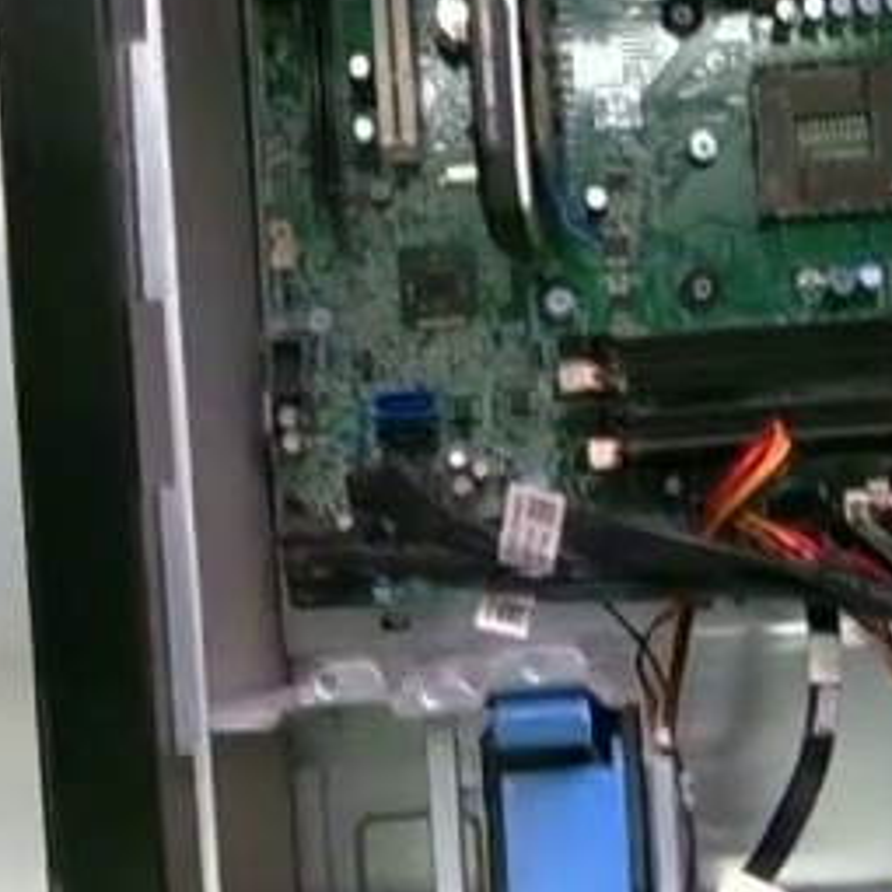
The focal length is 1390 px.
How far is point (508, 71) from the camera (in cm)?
30.9
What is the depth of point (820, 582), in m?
0.312
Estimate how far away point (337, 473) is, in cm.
38.1
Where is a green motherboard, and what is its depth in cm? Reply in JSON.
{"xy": [613, 117], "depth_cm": 37.8}
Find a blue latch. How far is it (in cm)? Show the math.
Pixel: (557, 753)
Endpoints: (499, 815), (632, 805)
Apparent size = √((632 - 499)² + (815 - 805)²) = 133 px
True size ≈ 2.3 cm
Distance from the camera = focal length × true size / apparent size = 1390 × 2.3 / 133 = 24.0 cm
